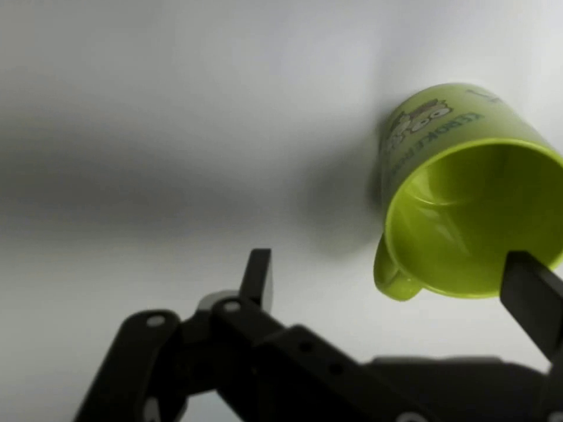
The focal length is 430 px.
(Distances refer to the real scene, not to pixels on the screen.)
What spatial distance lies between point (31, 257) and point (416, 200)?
31.1 centimetres

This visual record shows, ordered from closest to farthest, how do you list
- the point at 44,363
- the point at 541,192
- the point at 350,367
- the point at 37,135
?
1. the point at 350,367
2. the point at 541,192
3. the point at 37,135
4. the point at 44,363

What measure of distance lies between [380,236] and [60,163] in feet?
0.766

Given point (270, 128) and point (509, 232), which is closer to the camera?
point (509, 232)

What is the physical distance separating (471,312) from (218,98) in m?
0.251

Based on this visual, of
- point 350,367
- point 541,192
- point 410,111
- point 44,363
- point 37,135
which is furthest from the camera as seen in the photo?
point 44,363

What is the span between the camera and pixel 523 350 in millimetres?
349

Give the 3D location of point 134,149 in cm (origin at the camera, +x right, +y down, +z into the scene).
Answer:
(-10.0, -4.2, 30.1)

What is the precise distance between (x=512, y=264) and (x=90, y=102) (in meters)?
0.263

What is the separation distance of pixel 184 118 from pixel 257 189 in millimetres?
67

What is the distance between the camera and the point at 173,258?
34.8 cm

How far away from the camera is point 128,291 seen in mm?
375

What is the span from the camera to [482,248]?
224 millimetres

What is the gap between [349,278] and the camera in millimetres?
333

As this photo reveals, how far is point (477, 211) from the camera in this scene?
0.247m

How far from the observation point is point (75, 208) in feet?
1.101

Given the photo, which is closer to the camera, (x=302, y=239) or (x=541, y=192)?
(x=541, y=192)

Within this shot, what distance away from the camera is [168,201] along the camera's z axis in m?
0.319

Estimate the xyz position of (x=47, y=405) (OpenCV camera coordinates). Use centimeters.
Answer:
(-25.6, 21.3, 48.8)

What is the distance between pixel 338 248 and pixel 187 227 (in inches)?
4.50

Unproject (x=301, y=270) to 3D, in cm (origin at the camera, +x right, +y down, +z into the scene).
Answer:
(1.6, 4.7, 33.6)

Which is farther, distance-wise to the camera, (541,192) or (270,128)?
(270,128)

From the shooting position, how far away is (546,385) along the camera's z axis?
75mm
